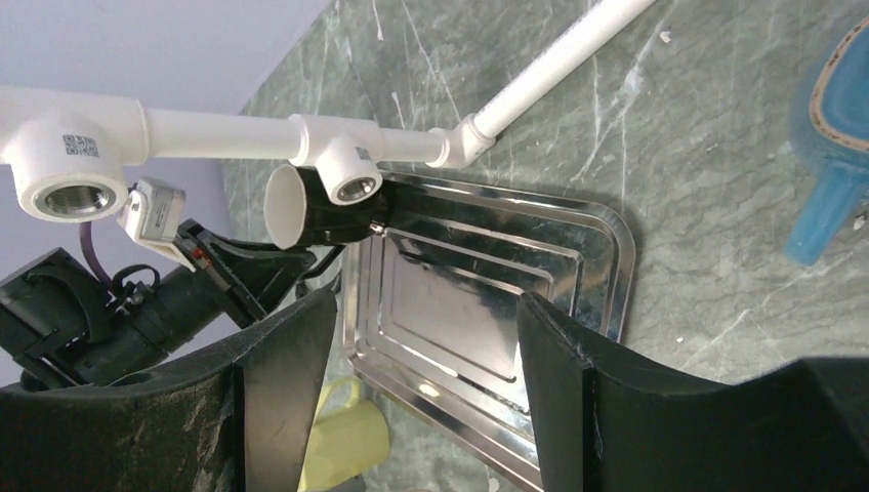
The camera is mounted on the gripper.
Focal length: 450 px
**With x right, y up, z backward as the camera axes, give the position of the mug relative to the gripper's fingertips in millimetres.**
-102, -208, -359

